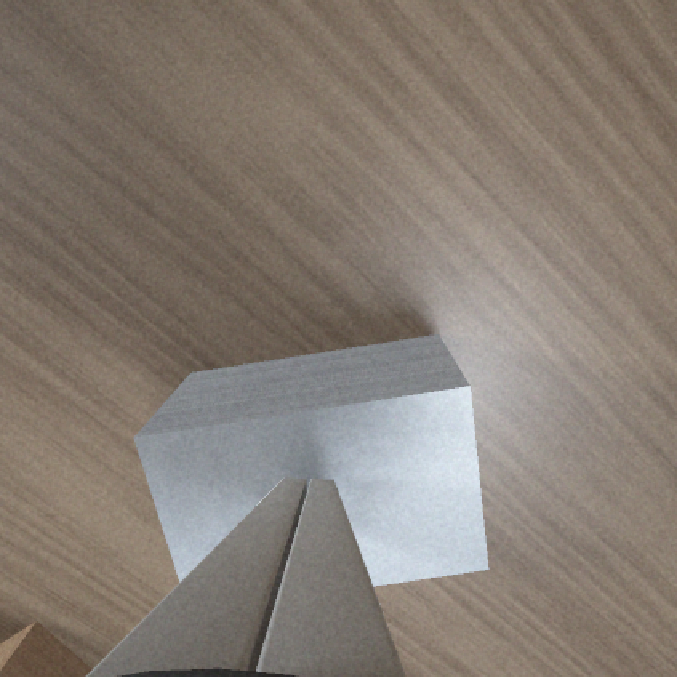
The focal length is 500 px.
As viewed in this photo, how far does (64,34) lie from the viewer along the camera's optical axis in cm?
12.3

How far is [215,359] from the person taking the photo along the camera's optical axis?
14.5 centimetres

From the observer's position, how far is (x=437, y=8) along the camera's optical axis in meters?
0.12

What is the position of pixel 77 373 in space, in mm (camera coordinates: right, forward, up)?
(-74, 147, -10)

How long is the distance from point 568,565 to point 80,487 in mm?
159

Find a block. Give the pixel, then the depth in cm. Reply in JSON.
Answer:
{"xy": [338, 431], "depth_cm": 10.7}

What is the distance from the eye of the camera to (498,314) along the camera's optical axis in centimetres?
13.9

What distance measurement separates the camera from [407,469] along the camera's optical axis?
0.359 ft

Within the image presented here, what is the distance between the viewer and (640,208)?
0.425 ft

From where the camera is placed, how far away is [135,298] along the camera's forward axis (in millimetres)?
141

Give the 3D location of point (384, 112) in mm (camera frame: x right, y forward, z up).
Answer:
(12, 125, 57)

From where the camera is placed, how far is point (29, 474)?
0.516 ft
